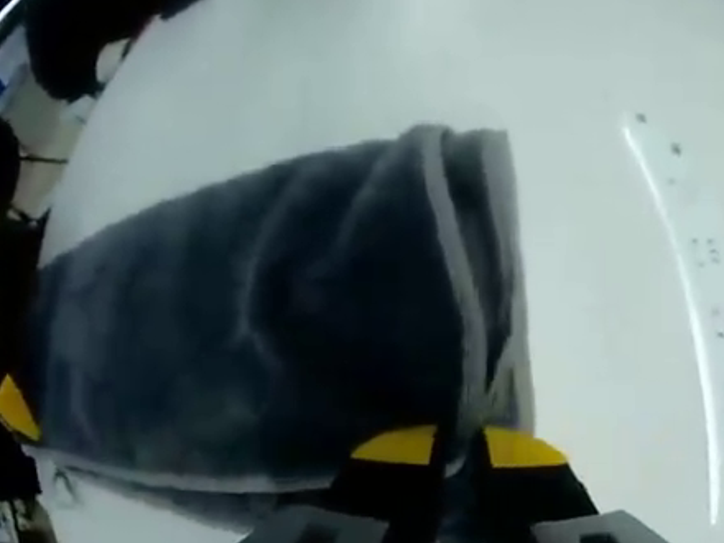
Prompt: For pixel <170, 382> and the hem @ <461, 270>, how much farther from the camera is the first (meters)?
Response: 0.021

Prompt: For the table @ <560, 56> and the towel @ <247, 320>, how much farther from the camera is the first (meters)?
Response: 0.049

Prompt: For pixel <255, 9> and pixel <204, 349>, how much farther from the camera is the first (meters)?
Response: 0.157

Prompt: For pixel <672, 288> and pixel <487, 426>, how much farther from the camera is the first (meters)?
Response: 0.022

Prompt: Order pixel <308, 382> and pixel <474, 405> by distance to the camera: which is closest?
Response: pixel <474, 405>

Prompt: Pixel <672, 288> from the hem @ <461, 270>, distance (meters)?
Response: 0.121

